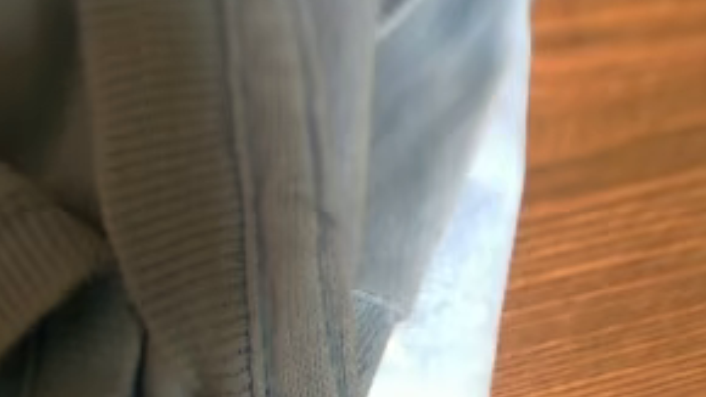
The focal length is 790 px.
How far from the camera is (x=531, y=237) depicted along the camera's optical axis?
0.709ft

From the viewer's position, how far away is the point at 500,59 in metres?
0.195

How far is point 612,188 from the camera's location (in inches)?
8.58

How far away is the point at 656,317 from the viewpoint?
0.779ft

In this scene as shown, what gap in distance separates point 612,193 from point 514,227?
0.029 meters

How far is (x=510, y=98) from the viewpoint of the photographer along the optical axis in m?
0.200

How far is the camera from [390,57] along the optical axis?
0.189 m

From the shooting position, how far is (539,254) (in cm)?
21.9

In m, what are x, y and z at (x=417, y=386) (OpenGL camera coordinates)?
(0.017, -0.052, -0.222)

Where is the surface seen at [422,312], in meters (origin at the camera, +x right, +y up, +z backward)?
(0.018, -0.031, -0.215)

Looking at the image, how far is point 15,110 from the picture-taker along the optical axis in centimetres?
16.6

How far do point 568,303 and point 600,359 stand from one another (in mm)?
23

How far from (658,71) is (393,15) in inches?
2.93

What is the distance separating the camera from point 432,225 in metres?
0.207

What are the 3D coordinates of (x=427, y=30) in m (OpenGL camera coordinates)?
(0.017, 0.040, -0.189)

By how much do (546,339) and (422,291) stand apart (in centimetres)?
4.3
